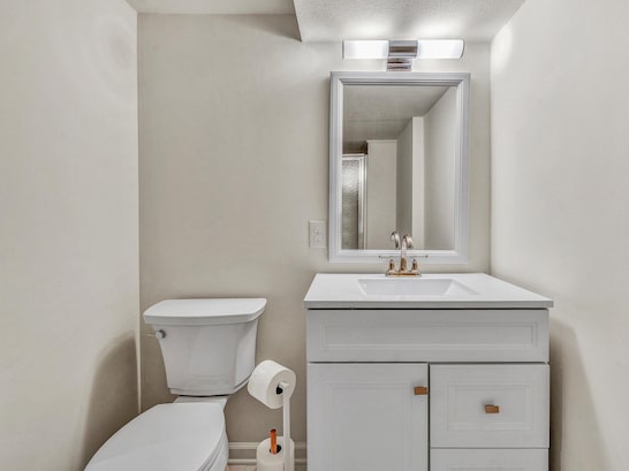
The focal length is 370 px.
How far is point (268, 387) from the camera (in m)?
1.354
